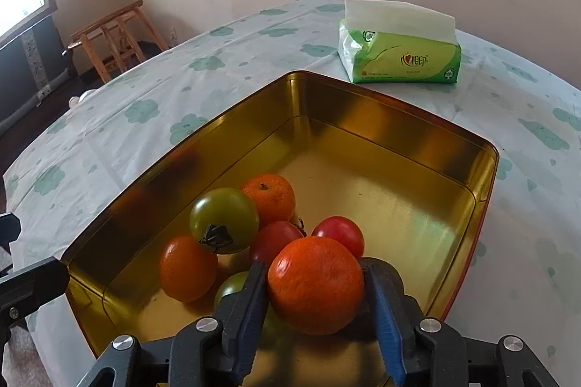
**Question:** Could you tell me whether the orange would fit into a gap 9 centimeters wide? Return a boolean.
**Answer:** true

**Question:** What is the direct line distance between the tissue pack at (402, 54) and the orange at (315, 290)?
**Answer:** I'd say 26.9 centimeters.

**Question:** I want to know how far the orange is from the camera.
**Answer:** Its depth is about 9.8 centimeters.

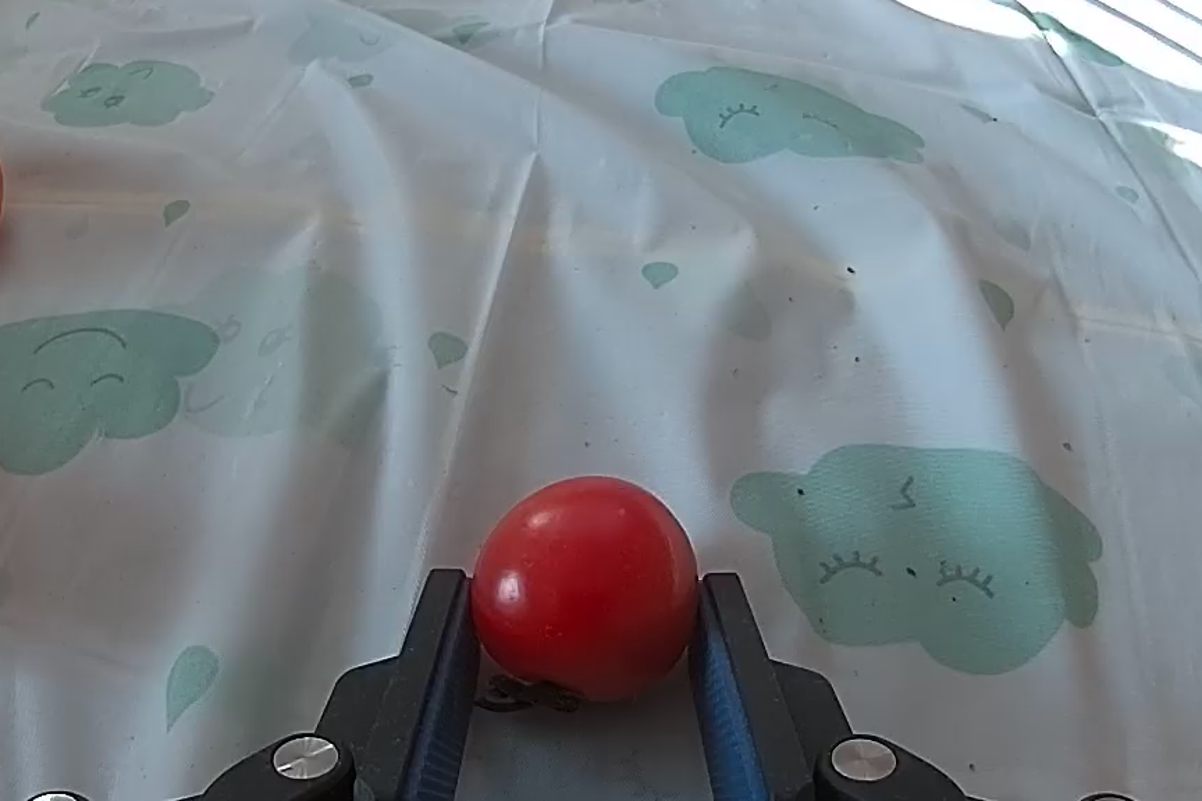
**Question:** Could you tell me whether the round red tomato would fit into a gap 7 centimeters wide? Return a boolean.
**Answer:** true

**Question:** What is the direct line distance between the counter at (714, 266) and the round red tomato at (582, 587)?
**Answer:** I'd say 9.1 centimeters.

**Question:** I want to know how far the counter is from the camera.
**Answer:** Its depth is about 17.6 centimeters.

